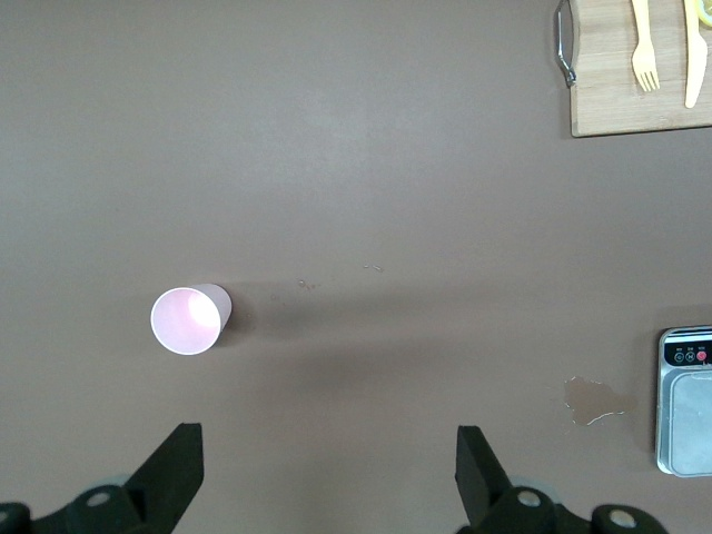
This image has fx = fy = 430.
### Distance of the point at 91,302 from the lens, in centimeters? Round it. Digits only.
54

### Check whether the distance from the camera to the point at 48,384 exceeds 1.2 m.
no

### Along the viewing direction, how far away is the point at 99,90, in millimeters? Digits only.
505

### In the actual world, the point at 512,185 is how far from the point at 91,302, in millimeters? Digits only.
549

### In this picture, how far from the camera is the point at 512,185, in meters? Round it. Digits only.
0.53

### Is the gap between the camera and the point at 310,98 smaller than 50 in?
yes

